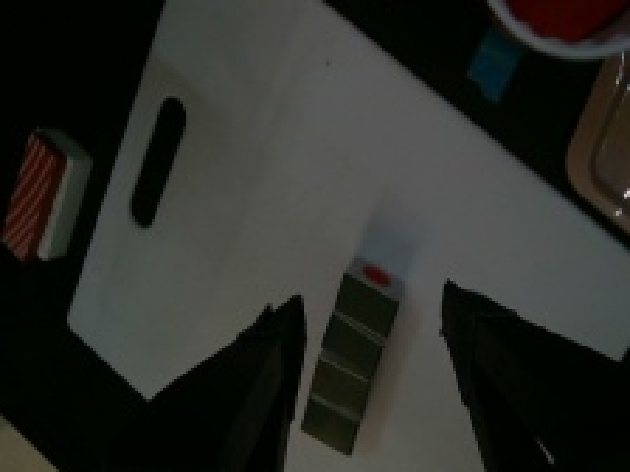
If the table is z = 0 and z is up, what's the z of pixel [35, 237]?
Roughly 1.9 cm.
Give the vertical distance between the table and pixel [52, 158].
Roughly 1.9 cm.
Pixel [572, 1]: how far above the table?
Roughly 5.9 cm.
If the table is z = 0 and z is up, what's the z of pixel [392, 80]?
Roughly 0.0 cm.
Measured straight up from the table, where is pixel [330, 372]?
Roughly 3.6 cm.
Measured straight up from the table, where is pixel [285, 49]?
Roughly 0.0 cm.
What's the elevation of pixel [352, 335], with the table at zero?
Roughly 3.6 cm.
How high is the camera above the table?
Roughly 28.6 cm.
